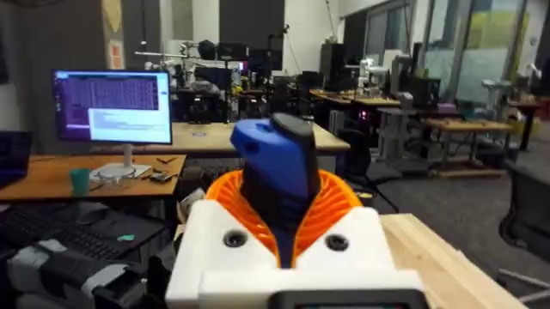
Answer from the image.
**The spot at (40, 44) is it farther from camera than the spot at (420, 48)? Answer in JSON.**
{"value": false}

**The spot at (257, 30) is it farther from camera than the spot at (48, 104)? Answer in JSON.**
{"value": true}

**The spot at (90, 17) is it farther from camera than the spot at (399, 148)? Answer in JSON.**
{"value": false}

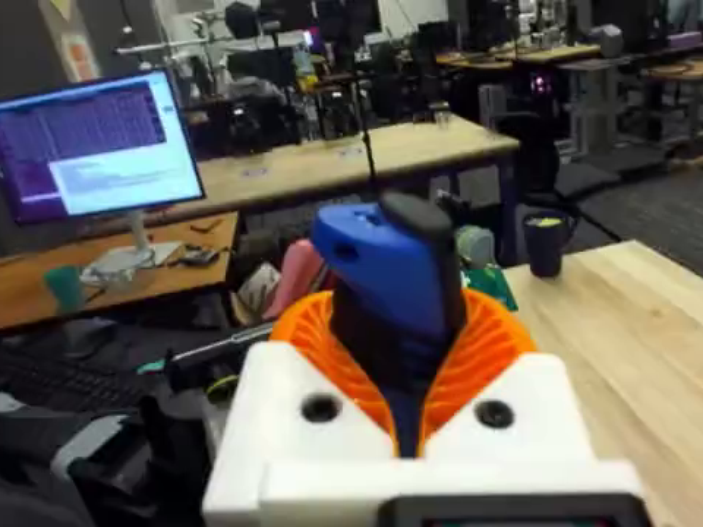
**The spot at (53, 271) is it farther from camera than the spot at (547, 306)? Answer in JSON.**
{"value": true}

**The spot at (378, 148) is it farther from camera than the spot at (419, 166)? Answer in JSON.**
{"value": true}

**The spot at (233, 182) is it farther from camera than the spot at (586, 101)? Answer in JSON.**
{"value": false}

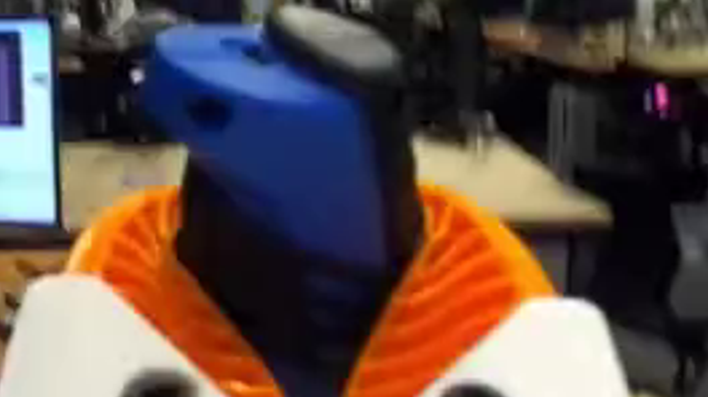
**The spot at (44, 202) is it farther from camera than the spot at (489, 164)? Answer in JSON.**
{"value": false}

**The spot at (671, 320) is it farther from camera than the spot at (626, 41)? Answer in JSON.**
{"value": false}

